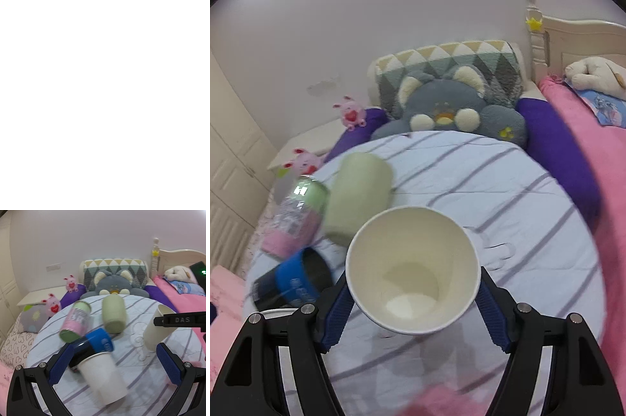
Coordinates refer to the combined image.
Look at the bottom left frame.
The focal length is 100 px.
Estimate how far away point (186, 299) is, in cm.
70.3
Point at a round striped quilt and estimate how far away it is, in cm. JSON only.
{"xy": [185, 347], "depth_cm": 22.2}
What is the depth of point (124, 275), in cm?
85.7
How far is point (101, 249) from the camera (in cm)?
92.6
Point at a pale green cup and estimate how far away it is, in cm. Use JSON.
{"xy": [114, 316], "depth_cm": 25.1}
